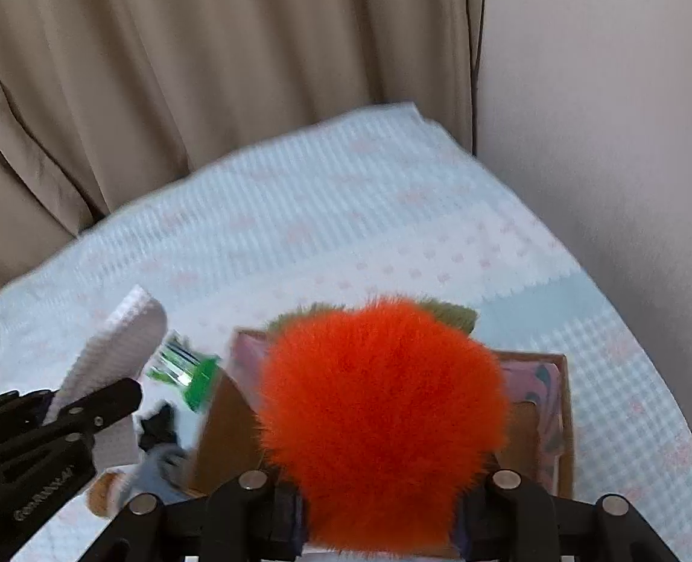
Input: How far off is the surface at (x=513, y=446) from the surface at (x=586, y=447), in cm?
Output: 7.8
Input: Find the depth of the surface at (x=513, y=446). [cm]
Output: 29.3
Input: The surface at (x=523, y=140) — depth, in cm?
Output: 62.2
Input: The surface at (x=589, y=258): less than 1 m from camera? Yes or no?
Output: yes
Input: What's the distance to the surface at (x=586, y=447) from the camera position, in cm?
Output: 27.7
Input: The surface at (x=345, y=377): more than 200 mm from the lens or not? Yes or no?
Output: no
